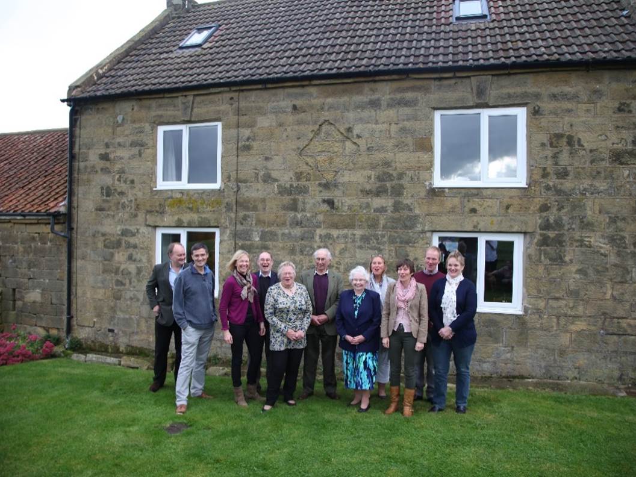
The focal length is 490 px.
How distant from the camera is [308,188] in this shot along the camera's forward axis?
8672 mm

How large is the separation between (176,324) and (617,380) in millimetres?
6546

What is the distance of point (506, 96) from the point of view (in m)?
7.85

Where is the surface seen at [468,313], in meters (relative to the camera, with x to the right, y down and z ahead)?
(1.79, 0.89, 5.87)

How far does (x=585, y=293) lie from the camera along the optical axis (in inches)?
296

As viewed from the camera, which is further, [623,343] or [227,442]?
[623,343]

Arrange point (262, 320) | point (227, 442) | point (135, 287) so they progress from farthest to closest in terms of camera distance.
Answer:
1. point (135, 287)
2. point (262, 320)
3. point (227, 442)

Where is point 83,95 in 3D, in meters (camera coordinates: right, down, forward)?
(-4.77, -2.91, 10.03)

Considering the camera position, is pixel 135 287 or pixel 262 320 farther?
pixel 135 287

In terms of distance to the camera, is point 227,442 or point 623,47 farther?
point 623,47

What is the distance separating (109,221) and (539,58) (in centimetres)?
834

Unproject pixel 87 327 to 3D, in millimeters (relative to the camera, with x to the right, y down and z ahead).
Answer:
(-4709, 1816, 10082)

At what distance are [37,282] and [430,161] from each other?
864 centimetres

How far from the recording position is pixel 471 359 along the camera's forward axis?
7885mm

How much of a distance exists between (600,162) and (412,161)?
9.27 feet

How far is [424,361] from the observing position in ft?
21.7

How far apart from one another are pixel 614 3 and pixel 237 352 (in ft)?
29.0

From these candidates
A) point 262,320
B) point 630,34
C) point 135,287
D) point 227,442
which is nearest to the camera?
point 227,442

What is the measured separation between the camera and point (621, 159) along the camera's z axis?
7.45 metres

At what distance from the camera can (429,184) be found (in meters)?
8.11

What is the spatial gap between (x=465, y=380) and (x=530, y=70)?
16.1 feet

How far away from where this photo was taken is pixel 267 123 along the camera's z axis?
8.94m

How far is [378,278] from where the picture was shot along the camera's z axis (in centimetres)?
653
